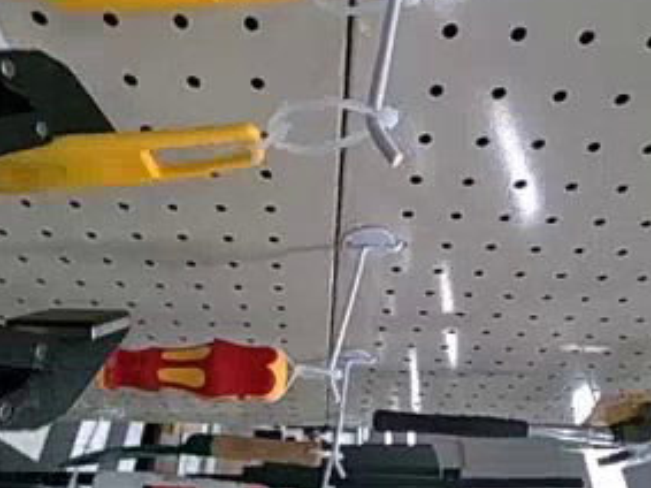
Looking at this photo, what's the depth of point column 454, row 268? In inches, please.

Roughly 14.4 in from the viewpoint.

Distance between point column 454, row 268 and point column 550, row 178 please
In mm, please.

They're about 108 mm apart.

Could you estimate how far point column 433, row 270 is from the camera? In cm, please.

Around 36.8 cm.

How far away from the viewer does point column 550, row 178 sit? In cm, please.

About 27.8 cm.

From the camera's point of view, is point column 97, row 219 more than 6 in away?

Yes

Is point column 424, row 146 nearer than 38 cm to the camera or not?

Yes

